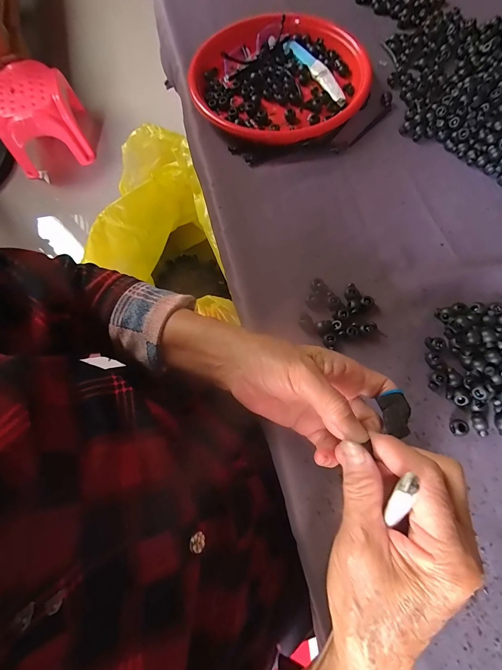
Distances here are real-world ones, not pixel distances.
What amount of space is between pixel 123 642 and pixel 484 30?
2.777ft

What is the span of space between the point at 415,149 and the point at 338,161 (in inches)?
4.47

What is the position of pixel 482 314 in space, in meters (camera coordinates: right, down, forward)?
(0.249, -0.022, 0.330)

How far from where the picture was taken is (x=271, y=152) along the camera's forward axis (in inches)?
16.81

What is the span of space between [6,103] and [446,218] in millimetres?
1371

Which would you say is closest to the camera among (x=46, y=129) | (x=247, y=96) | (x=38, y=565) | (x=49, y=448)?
(x=38, y=565)

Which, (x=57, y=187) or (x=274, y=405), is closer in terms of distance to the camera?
(x=274, y=405)

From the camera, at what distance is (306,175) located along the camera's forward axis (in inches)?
15.89

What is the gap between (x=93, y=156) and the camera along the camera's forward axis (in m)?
1.130

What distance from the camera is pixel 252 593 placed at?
0.905 ft

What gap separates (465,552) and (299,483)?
0.159 meters

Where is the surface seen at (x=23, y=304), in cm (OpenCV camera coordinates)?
(-17.3, -2.3, 23.3)

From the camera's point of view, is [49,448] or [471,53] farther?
[471,53]

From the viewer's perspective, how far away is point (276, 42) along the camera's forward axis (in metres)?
0.486

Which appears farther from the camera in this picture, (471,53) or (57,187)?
(57,187)

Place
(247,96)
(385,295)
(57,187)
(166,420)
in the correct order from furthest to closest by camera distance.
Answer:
(57,187)
(247,96)
(385,295)
(166,420)

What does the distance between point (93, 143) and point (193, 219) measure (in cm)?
111.9

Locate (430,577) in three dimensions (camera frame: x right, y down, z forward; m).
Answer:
(0.088, 0.119, 0.152)

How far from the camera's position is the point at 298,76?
1.515ft

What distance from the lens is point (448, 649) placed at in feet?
0.826

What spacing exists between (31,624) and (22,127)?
1.303 meters

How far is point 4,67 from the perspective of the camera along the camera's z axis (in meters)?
1.023

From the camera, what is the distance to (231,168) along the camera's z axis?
42.0 cm
